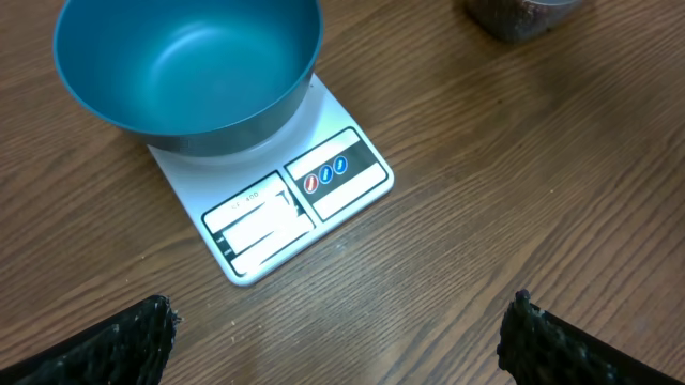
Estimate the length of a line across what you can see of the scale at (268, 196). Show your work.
Actual size: about 15.0 cm
Edges: (193, 220), (353, 120)
Size in pixels = sqrt((353 - 193)^2 + (220 - 120)^2) = 189 px
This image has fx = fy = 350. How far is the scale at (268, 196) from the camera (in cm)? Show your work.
Distance = focal length * actual size / size in pixels = 350 * 15.0 / 189 = 27.8 cm
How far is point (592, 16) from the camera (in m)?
0.391
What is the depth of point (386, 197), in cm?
29.4
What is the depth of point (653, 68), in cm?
36.5
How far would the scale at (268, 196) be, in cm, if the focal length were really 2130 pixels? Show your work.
Distance = focal length * actual size / size in pixels = 2130 * 15.0 / 189 = 169.0 cm
